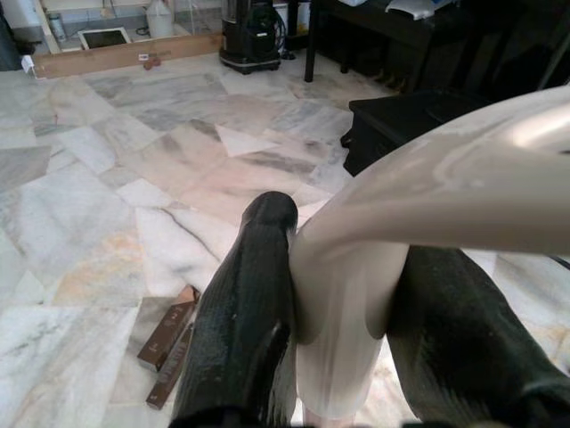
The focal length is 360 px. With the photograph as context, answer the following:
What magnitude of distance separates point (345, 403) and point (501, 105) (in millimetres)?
80

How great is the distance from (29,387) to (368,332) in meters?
0.87

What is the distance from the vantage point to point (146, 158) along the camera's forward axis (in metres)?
1.27

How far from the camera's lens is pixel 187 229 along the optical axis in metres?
1.02

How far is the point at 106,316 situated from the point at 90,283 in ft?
0.36

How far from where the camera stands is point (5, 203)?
3.487 ft

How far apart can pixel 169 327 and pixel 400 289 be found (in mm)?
775

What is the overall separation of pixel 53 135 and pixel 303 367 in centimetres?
156.9

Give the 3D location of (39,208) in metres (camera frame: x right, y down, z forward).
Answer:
(-0.724, -0.003, 1.054)

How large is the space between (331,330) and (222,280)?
25 mm

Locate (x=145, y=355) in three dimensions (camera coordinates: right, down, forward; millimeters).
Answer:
(-279, 292, 715)

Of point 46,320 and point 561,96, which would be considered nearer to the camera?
point 561,96

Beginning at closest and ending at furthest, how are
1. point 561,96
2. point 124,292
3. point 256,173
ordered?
1. point 561,96
2. point 124,292
3. point 256,173

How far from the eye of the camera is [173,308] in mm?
793

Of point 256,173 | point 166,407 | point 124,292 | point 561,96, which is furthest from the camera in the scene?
point 256,173

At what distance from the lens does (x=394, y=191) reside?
0.06 meters

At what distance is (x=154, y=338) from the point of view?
2.420 ft

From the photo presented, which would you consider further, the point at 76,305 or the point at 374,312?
the point at 76,305

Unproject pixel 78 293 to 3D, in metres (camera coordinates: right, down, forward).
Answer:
(-0.493, 0.202, 0.853)

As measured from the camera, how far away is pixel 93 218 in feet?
3.40

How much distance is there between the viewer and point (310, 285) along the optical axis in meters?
0.07

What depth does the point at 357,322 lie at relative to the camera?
0.07 m

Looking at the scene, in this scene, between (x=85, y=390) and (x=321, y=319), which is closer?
(x=321, y=319)
